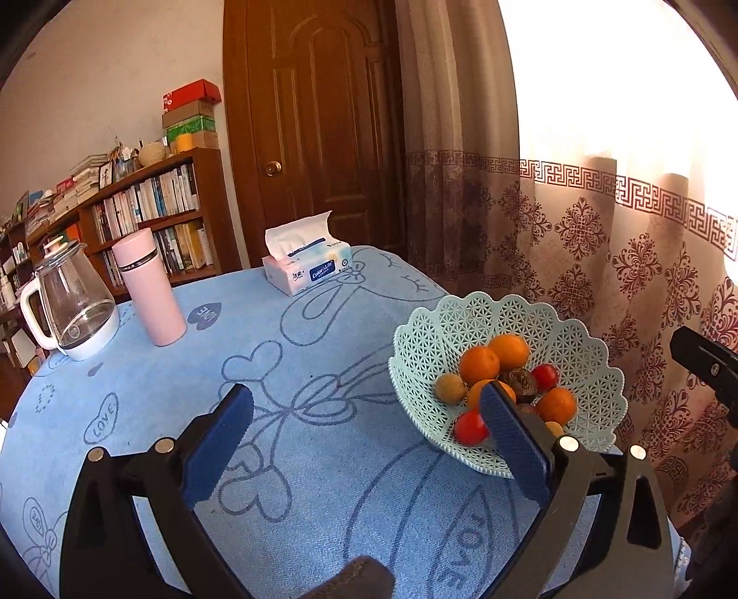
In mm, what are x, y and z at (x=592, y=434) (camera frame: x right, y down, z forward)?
(175, 101, 150)

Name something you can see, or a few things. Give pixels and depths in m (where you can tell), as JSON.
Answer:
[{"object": "blue cloth", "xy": [322, 484], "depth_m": 0.178}, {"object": "pink flask", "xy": [148, 286], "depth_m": 0.295}, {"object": "tissue box", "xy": [306, 270], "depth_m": 0.426}, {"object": "glass kettle", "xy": [73, 304]}]

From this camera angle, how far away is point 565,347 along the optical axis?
0.24 m

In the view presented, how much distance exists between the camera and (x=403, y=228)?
132.3 cm

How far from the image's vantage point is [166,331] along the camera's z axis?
32.9 cm

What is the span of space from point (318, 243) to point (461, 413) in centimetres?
34.7

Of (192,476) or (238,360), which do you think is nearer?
(192,476)

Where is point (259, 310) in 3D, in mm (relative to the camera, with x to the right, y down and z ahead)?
(-155, 10, 392)

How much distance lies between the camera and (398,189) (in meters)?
1.24

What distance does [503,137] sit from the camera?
675mm

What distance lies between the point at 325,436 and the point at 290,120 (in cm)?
127.1

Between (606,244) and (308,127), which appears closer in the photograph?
(606,244)

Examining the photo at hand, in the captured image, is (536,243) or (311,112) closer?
(536,243)

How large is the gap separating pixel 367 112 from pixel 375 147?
0.17 m

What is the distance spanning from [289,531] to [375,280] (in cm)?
36.3

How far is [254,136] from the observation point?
1.05 metres

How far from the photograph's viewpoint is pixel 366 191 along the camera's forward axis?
1.24 meters

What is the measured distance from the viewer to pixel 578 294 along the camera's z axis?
1.818ft
